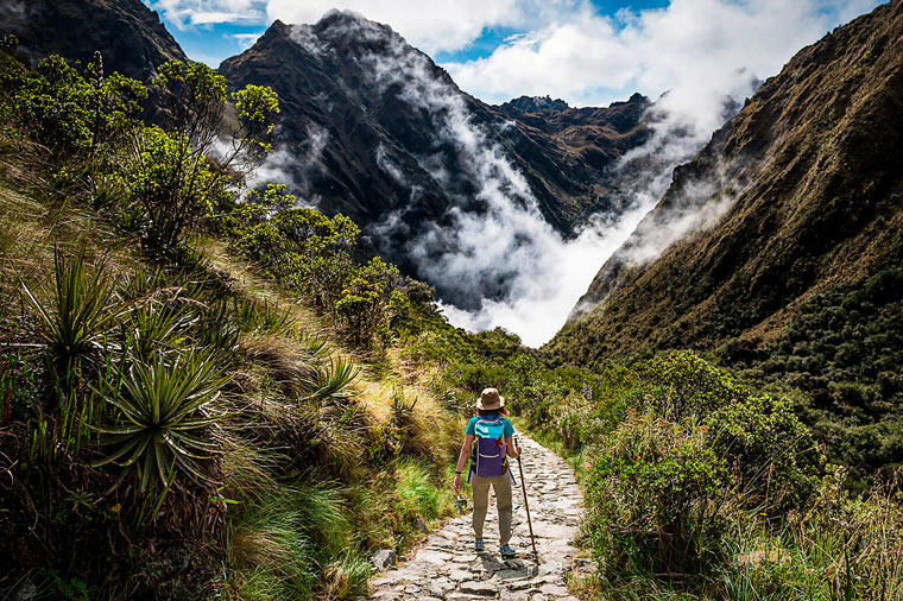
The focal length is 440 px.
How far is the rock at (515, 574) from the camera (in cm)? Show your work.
Opposite edges: (494, 576), (533, 576)
True span ≈ 40.0 cm
Span in pixels = 533 - 494 = 39 px
Depth = focal length × true span / span in pixels = 440 × 40.0 / 39 = 451.3 cm
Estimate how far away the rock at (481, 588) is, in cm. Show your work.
Opposite edges: (459, 586), (498, 590)
True span ≈ 37.3 cm
Span in pixels = √((498 - 459)² + (590 - 586)²) = 39 px
Depth = focal length × true span / span in pixels = 440 × 37.3 / 39 = 420.8 cm
